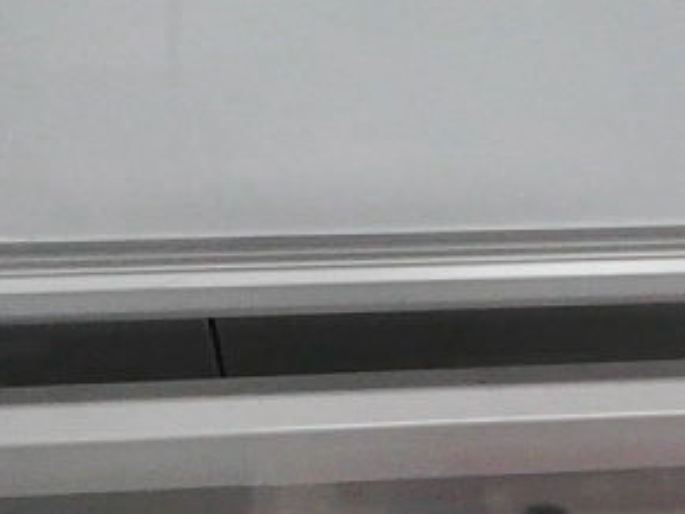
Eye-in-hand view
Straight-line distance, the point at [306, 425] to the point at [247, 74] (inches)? Looks like 4 inches.
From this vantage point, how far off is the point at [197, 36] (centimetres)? It's 23 centimetres away.
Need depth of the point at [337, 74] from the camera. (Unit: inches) The camera is 9 inches from the point at [337, 74].
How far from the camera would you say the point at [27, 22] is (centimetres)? Maybe 23 centimetres.
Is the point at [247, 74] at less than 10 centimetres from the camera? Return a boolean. false
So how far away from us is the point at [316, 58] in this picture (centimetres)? It's roughly 23 centimetres from the lens.
